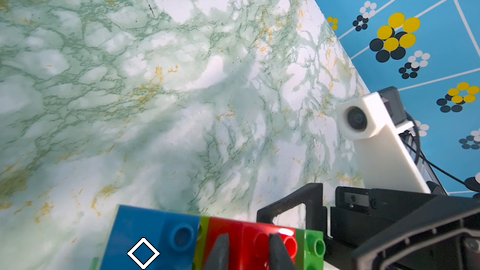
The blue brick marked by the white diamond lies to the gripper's left.
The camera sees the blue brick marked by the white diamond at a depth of 0.083 meters.
